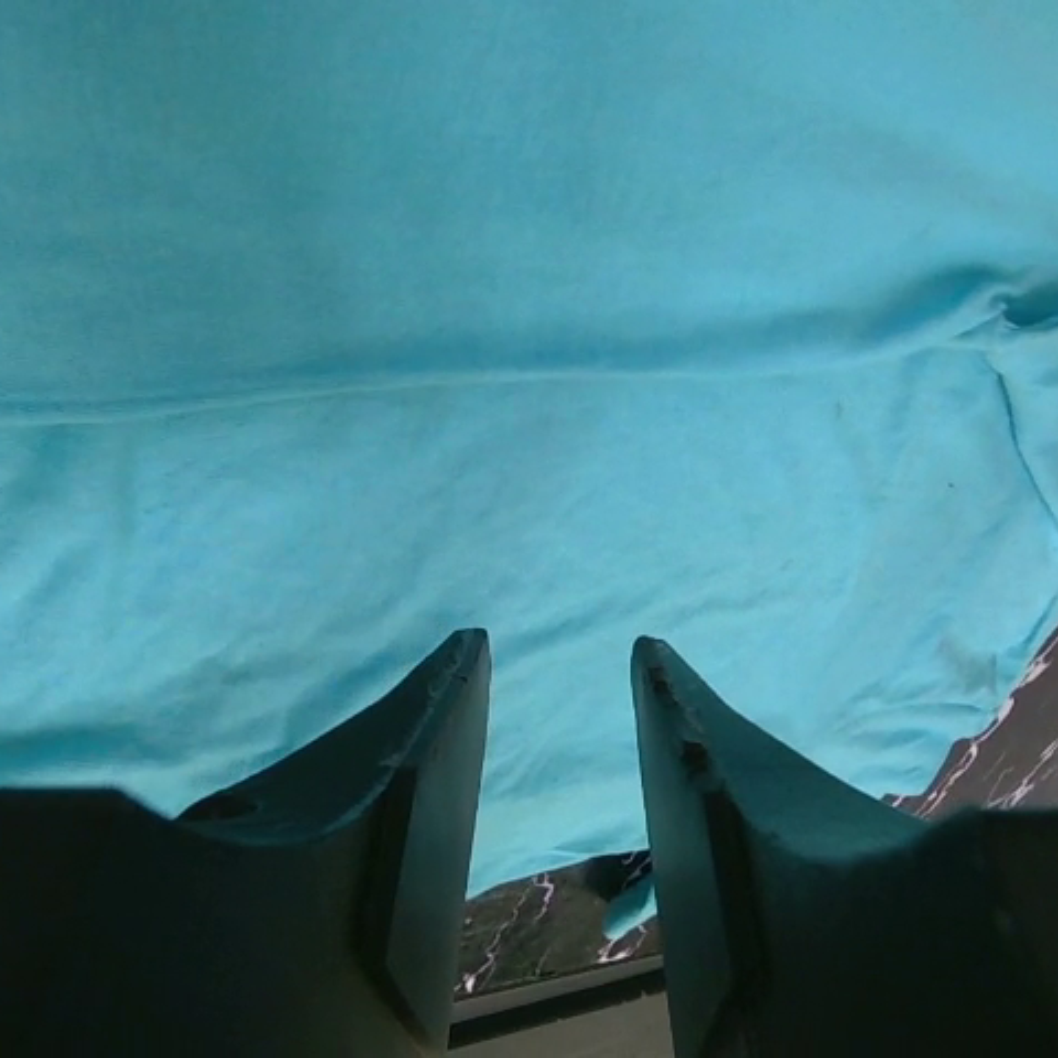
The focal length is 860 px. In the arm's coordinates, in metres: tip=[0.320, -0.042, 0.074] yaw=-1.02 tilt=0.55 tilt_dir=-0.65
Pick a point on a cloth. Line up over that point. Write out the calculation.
Cloth: pixel (309, 336)
Spot straight below the gripper: (422, 470)
Error right in the picture: about -0.019 m
Error up in the picture: about 0.038 m
Picture right, in the arm's axes = (cos(yaw), sin(yaw)) = (cos(-1.02), sin(-1.02)) = (0.523, -0.852)
Picture up, in the arm's axes = (-sin(yaw), cos(yaw)) = (0.852, 0.523)
Move = error right * picture right + error up * picture up = -0.019 * (0.523, -0.852) + 0.038 * (0.852, 0.523) = (0.022, 0.036) m
Goal = tip + move = (0.320, -0.042) + (0.022, 0.036) = (0.342, -0.006) m
Distance to move = sqrt(0.022^2 + 0.036^2) = 0.042 m
Lined up before moving (within 0.02 m)? 0.042 >= 0.02, so no
